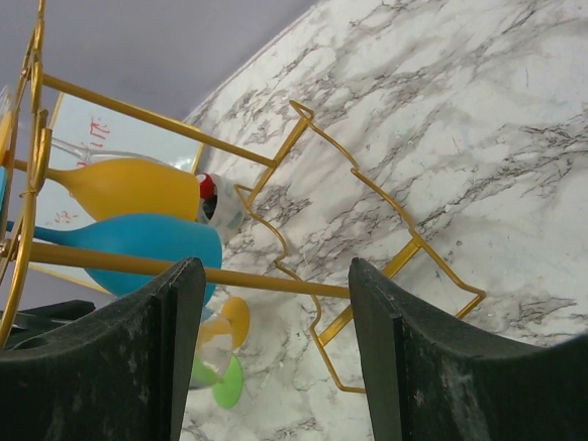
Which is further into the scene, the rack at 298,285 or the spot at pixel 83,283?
The spot at pixel 83,283.
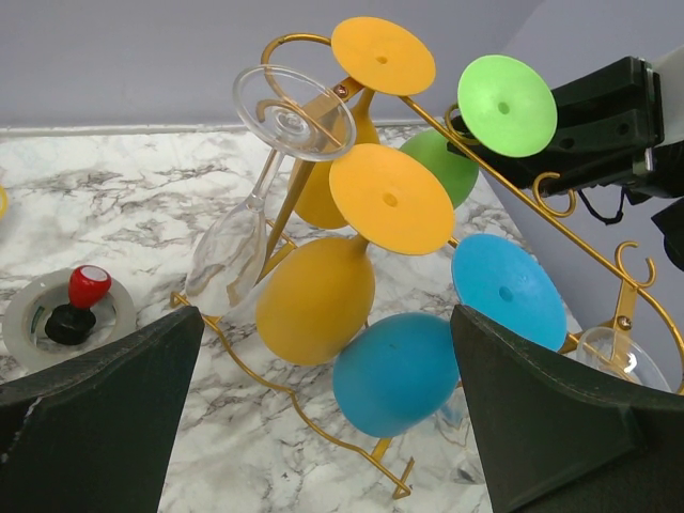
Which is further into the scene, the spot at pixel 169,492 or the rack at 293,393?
The rack at 293,393.
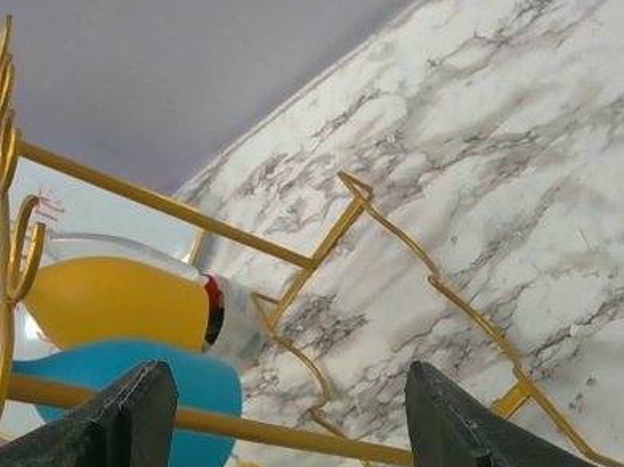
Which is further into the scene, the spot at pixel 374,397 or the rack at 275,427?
The spot at pixel 374,397.
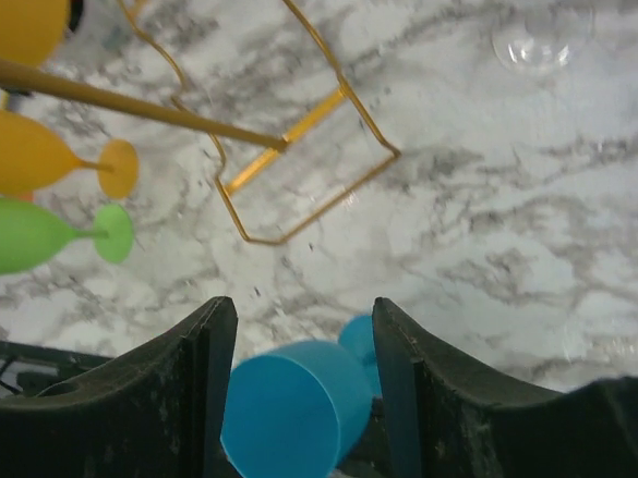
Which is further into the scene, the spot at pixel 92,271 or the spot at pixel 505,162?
The spot at pixel 92,271.
